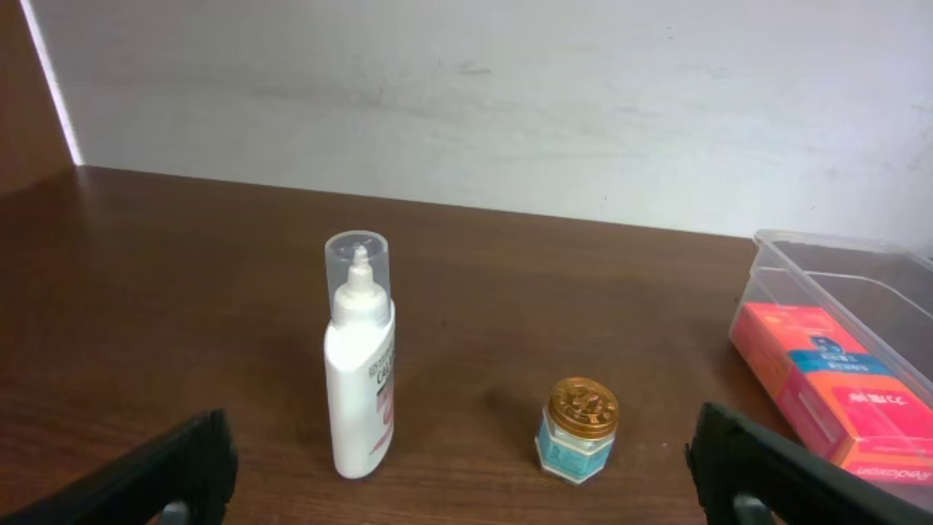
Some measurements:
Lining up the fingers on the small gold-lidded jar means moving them 2in to the right and 5in down.
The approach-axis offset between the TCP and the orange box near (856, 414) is 6in.
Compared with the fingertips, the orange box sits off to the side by 9in to the right.
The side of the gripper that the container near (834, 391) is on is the right.
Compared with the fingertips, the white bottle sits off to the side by 2in to the left.
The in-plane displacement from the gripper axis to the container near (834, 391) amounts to 9in to the right and 5in down.
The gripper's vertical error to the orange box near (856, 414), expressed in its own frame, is 5in down.
